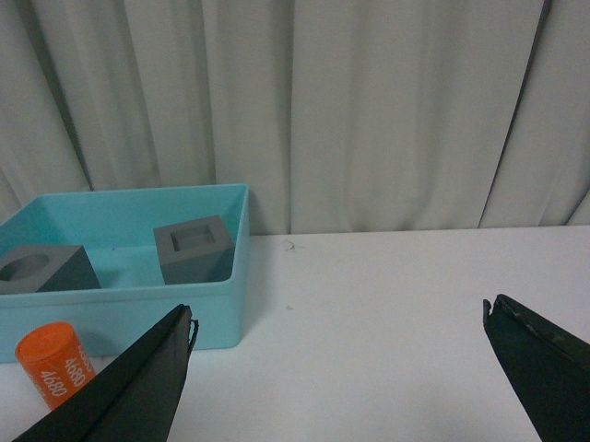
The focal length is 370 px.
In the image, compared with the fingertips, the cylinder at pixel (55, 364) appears lower.
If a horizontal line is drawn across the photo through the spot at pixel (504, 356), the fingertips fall above it.
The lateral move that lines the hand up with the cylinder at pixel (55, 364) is 220 mm left.
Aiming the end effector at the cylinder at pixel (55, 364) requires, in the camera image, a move down.
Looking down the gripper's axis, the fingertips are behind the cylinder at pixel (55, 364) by 139 mm.
